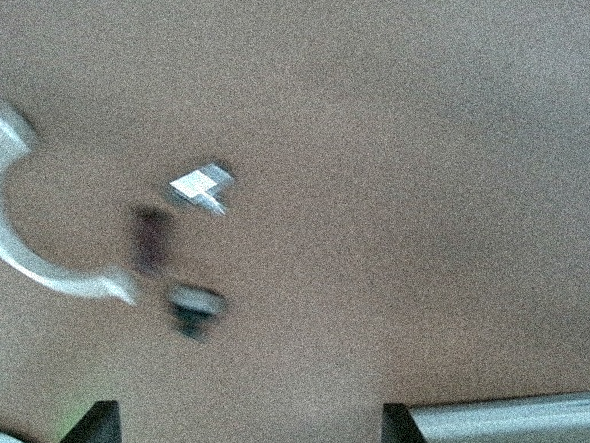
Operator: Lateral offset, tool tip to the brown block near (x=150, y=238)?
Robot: Left: 11.0cm.
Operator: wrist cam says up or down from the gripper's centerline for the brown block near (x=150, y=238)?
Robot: Up.
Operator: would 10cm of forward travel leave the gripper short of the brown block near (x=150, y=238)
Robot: Yep.
